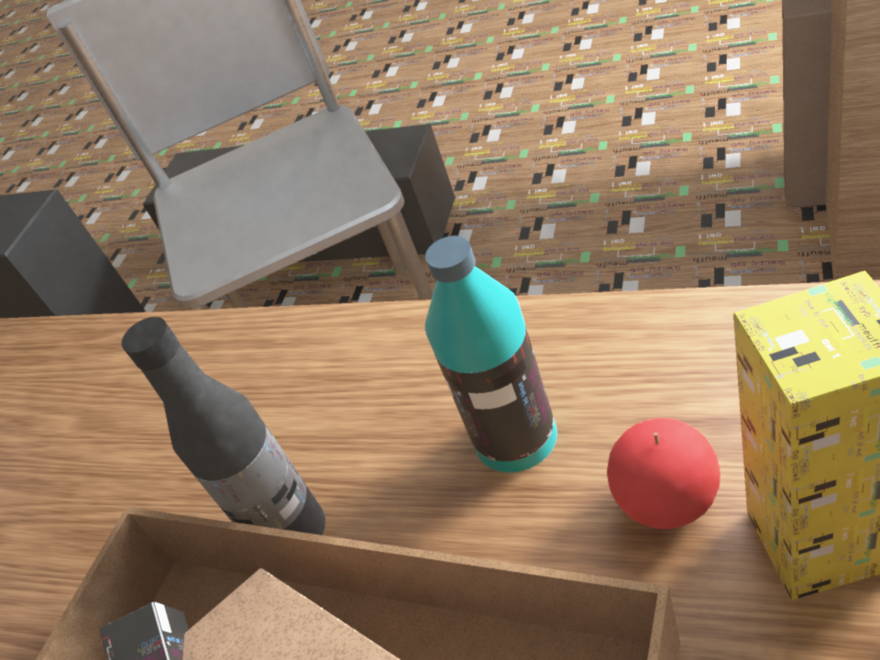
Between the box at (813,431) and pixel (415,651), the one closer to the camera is the box at (813,431).
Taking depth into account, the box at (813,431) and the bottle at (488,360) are 0.22m apart.
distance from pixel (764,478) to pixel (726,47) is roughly 2.16m
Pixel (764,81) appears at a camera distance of 2.26m.
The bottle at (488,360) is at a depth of 0.59m.
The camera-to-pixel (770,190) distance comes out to 1.98m.
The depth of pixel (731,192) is 2.01m.
